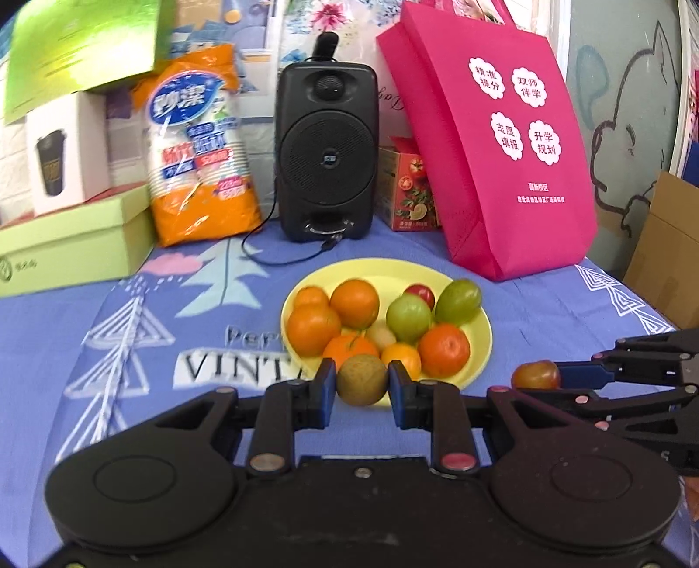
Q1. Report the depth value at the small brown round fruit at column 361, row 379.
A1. Depth: 5.3 inches.

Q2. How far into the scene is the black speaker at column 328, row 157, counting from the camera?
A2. 14.4 inches, roughly.

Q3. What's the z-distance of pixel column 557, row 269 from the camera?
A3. Roughly 16.5 inches.

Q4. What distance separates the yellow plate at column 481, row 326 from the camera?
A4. The depth is 11.2 inches.

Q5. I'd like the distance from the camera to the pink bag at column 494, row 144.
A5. Depth: 14.2 inches.

